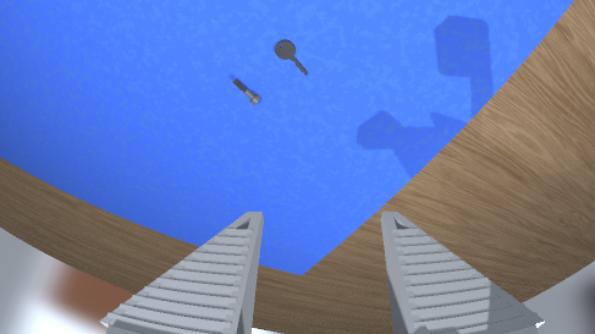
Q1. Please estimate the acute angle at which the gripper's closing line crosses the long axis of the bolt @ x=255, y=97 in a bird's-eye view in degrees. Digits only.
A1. 51

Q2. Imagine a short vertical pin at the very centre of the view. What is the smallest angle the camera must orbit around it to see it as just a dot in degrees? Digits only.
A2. 46

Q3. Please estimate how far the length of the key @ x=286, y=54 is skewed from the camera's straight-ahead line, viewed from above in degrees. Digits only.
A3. 52

